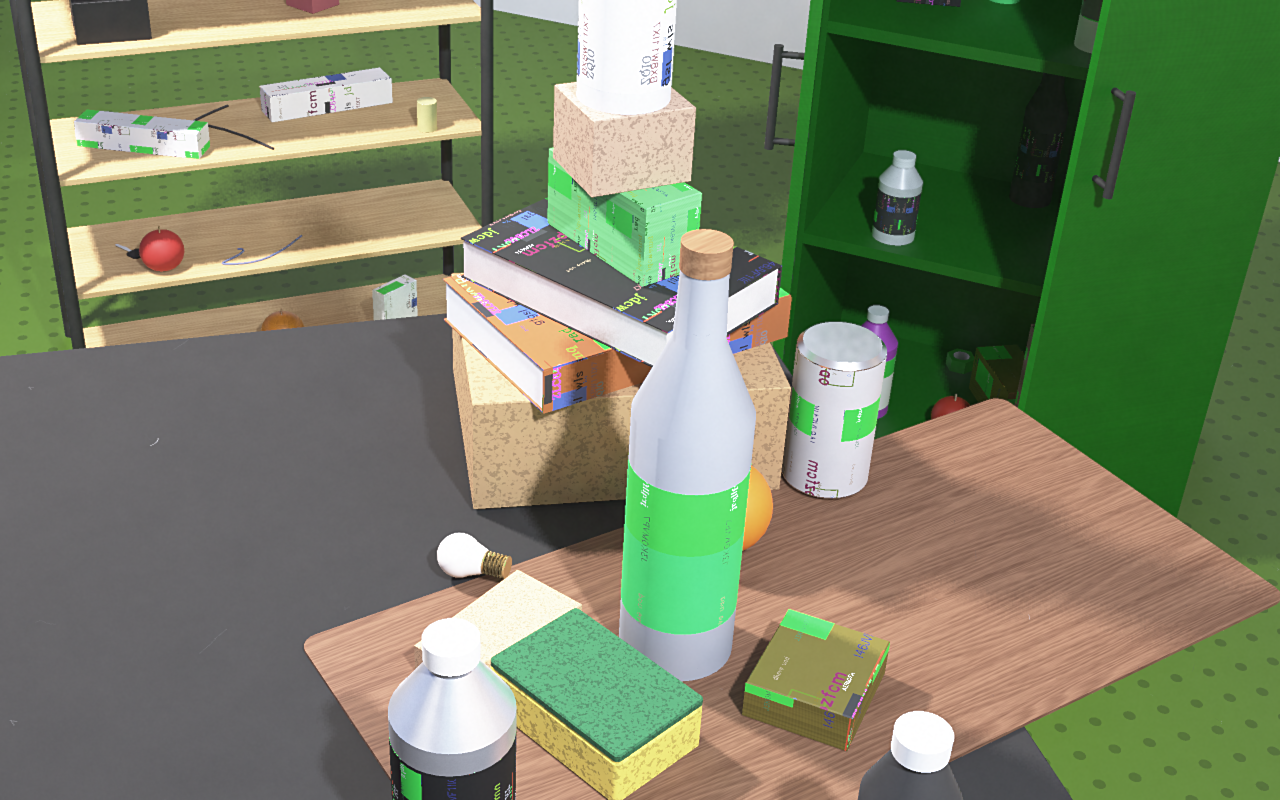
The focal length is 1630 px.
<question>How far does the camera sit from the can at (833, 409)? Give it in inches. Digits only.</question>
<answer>46.6</answer>
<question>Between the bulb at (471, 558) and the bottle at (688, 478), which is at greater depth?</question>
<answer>bulb</answer>
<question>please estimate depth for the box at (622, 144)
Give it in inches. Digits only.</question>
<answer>44.3</answer>
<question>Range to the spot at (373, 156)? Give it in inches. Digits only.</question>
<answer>123.6</answer>
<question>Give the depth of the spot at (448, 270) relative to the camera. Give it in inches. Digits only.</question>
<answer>107.7</answer>
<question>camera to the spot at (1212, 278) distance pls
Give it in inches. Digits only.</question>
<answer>79.2</answer>
